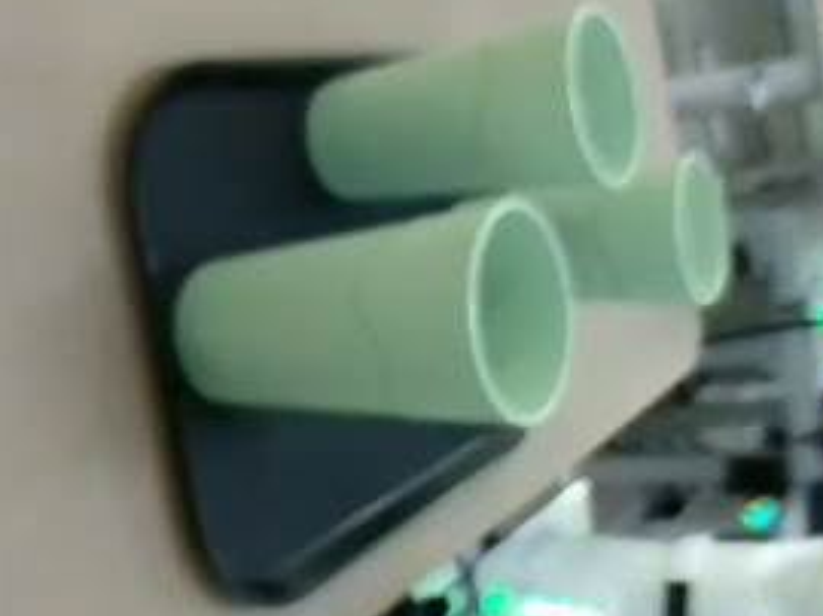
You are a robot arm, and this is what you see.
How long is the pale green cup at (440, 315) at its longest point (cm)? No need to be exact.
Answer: 17 cm.
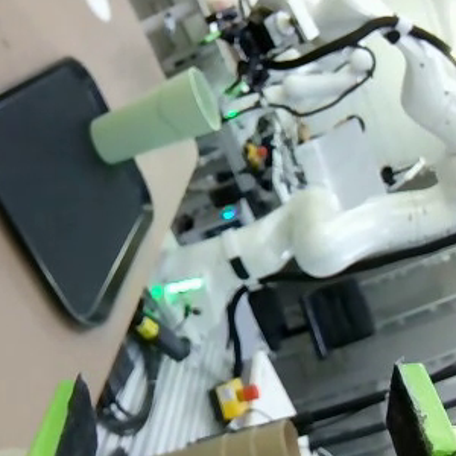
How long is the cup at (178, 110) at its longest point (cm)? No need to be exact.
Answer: 17 cm.
